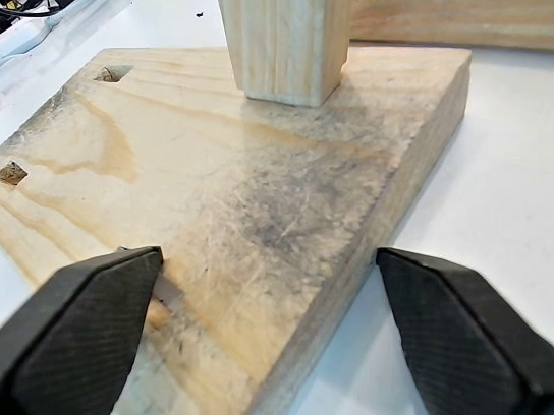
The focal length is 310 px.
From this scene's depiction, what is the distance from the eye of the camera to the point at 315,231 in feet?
0.28

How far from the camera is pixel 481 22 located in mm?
150

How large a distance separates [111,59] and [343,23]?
189 millimetres

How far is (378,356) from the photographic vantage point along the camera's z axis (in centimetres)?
9.0

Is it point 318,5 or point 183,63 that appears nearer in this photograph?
point 318,5

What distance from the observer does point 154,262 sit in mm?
92

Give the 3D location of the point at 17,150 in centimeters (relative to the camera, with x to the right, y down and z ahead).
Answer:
(-16.1, -3.6, 19.0)

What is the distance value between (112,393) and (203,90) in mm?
135

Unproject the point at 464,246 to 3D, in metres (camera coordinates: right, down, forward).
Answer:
(0.063, 0.013, 0.105)

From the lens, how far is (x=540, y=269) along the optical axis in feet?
0.30

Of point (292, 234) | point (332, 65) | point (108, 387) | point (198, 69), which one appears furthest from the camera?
point (198, 69)

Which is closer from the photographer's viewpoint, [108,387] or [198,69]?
[108,387]

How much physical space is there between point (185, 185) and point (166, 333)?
0.06 meters

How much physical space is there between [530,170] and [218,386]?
125 millimetres

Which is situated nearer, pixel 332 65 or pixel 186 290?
pixel 186 290

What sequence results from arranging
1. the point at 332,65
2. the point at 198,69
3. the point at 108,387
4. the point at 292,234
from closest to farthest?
the point at 108,387
the point at 292,234
the point at 332,65
the point at 198,69

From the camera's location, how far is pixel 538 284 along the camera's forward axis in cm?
9.0

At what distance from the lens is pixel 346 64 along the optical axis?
129 mm

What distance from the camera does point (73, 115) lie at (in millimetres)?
193

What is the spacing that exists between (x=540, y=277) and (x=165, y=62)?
0.21m

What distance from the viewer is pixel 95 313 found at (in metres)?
0.06

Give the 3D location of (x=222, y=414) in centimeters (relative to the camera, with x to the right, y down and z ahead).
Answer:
(-1.2, 4.5, 6.4)

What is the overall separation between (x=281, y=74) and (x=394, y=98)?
0.135 feet
